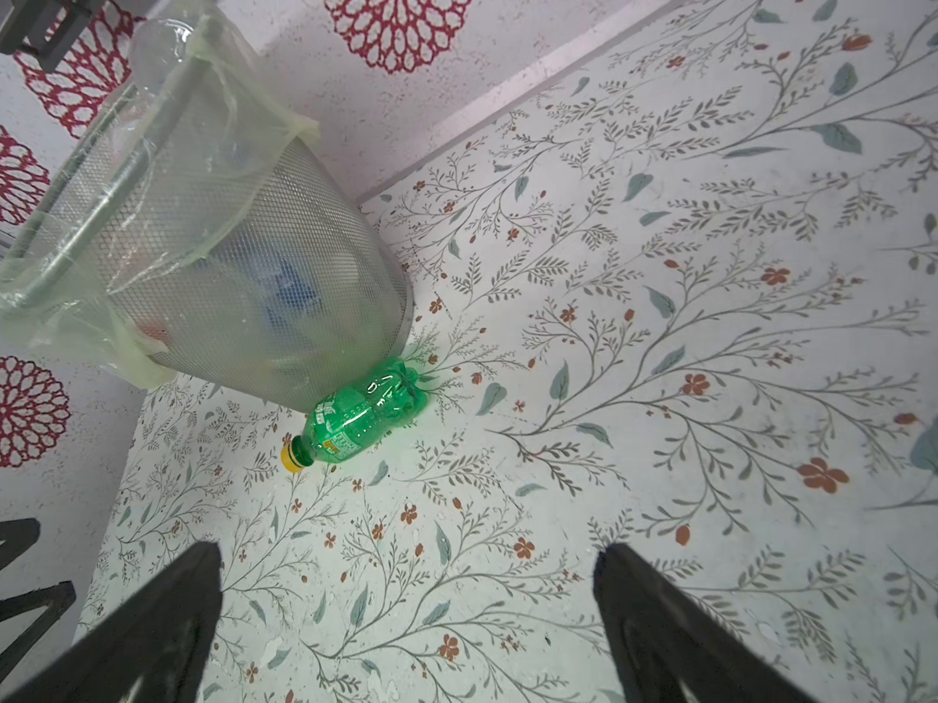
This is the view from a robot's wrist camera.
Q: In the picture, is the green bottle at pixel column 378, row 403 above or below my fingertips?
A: above
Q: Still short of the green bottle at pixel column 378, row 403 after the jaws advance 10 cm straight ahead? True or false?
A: true
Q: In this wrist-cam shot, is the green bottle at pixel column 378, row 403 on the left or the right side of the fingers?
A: left
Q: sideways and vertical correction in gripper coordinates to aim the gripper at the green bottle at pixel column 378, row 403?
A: left: 3.2 cm, down: 11.8 cm
